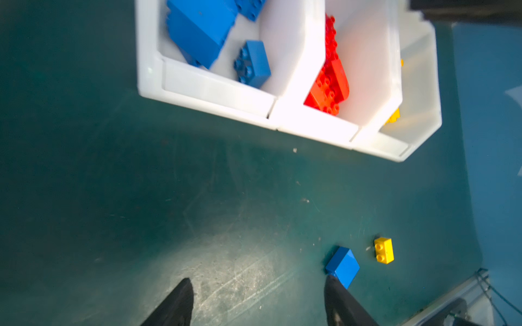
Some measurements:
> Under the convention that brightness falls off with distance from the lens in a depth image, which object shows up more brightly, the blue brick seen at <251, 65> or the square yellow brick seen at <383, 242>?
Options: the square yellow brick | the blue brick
the blue brick
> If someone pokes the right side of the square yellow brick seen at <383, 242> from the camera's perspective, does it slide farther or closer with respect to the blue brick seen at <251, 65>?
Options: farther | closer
closer
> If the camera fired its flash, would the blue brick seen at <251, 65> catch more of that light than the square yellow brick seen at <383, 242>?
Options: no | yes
yes
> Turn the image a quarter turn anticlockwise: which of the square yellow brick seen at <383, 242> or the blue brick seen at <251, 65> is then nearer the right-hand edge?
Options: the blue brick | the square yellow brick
the square yellow brick
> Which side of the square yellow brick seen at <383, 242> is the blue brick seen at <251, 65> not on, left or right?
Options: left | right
right
